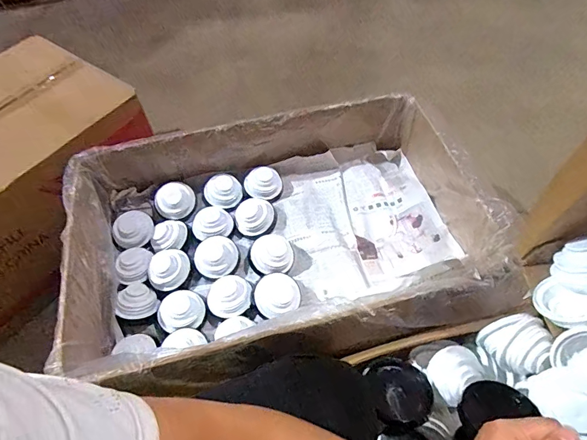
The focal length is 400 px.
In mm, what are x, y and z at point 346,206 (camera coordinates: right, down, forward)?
(116, -29, 858)

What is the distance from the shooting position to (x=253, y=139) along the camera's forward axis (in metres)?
0.806

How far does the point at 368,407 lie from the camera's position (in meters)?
0.528

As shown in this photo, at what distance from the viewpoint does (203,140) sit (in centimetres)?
78.1

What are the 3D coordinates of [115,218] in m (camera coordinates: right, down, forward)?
(-0.366, -0.004, 0.816)

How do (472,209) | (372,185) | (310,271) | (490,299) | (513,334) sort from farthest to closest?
(372,185)
(310,271)
(472,209)
(490,299)
(513,334)

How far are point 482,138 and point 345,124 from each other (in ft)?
1.768

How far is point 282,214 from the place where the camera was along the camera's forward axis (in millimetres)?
837

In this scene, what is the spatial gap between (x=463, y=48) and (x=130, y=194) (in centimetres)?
127.2

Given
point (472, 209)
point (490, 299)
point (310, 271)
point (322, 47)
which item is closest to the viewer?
point (490, 299)

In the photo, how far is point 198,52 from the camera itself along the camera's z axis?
1426 millimetres

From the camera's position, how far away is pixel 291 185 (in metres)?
0.884

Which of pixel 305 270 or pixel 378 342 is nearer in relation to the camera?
pixel 378 342

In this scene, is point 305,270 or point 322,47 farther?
point 322,47

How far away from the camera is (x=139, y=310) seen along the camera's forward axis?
723 millimetres

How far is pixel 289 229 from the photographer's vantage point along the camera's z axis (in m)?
0.818

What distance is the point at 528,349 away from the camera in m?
0.509

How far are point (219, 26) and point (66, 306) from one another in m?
1.144

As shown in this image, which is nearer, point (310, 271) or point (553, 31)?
point (310, 271)

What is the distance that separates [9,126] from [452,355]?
90.0 cm

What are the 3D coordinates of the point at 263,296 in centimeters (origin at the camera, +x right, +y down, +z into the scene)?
(-5.4, 13.6, 70.1)

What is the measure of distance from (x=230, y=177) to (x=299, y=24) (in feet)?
2.938

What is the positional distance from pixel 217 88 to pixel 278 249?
0.894 m
